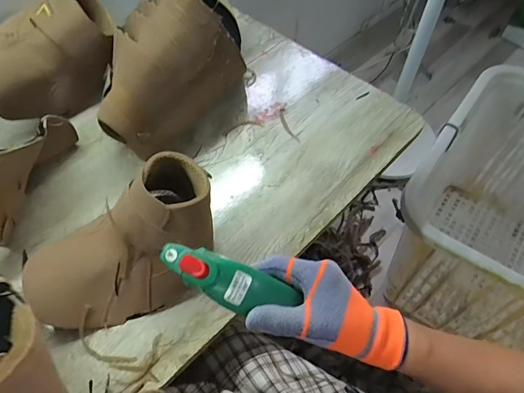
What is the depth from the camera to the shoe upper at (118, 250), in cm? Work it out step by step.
Opposite edges: (37, 317), (209, 174)
Actual span across the view ≈ 26.7 cm
Apparent span = sqrt((209 - 37)^2 + (317 - 174)^2) = 224 px
Focal length ≈ 400 px
Depth = focal length * actual span / apparent span = 400 * 26.7 / 224 = 47.7 cm
